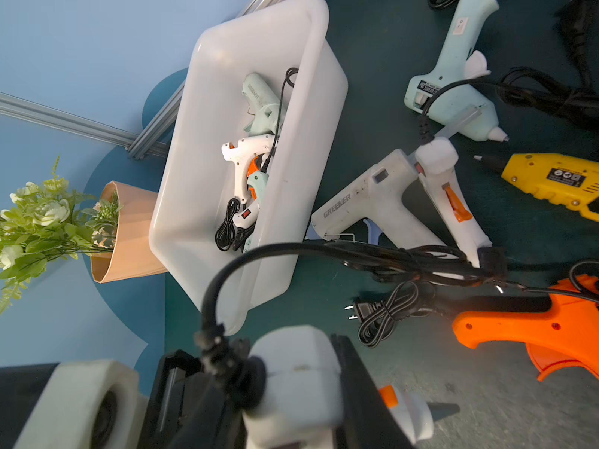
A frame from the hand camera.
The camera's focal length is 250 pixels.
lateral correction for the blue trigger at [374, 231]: right
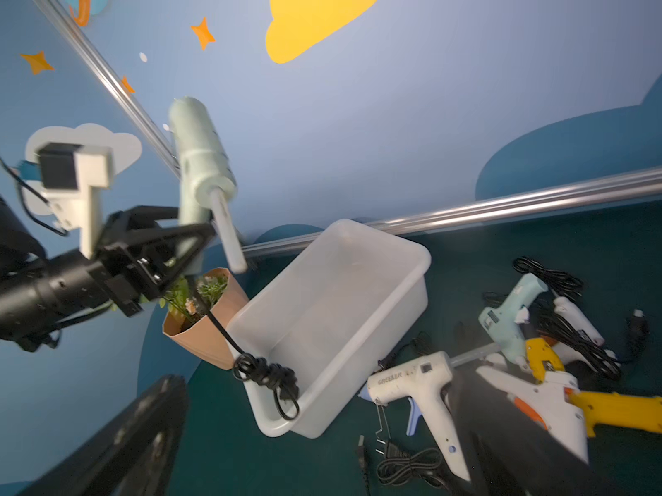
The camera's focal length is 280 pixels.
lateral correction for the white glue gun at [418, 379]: right
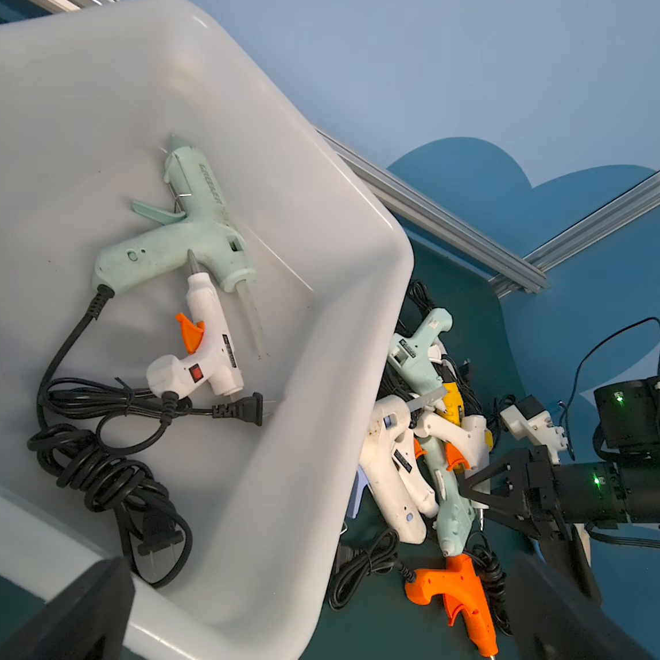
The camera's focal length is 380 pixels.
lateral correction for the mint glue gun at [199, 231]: left
